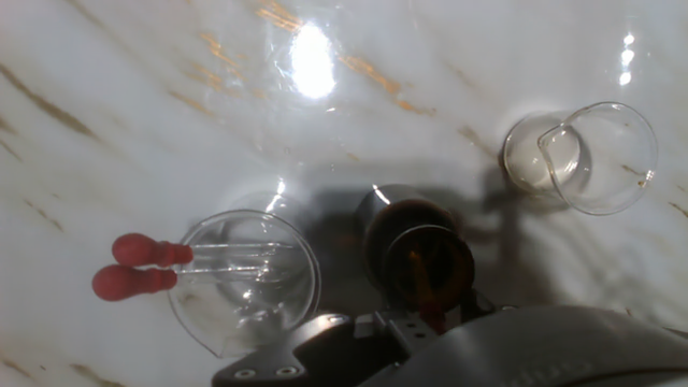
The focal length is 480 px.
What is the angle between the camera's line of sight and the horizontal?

about 82 deg

